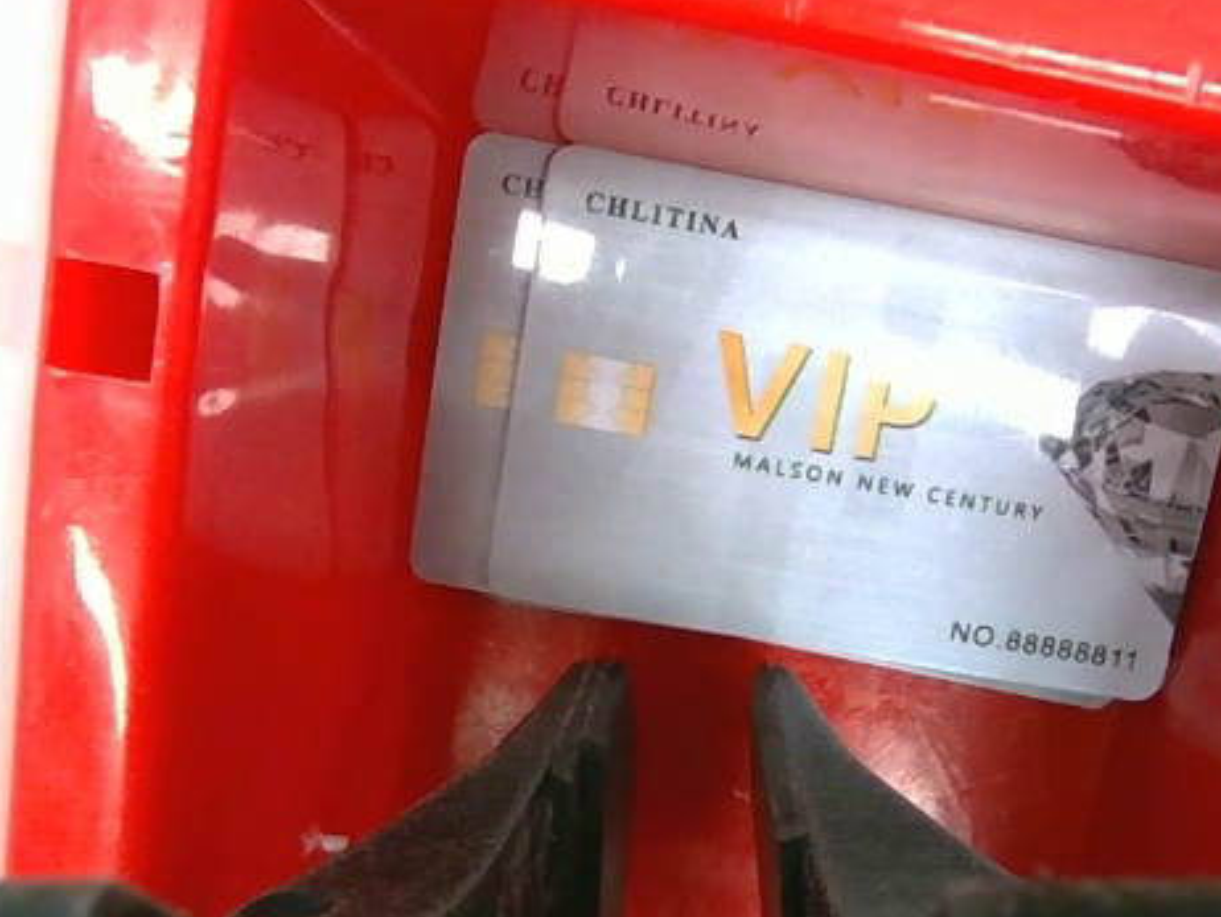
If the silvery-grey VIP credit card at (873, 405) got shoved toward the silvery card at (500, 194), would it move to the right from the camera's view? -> No
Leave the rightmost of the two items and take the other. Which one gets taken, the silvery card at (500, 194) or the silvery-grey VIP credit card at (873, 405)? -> The silvery card
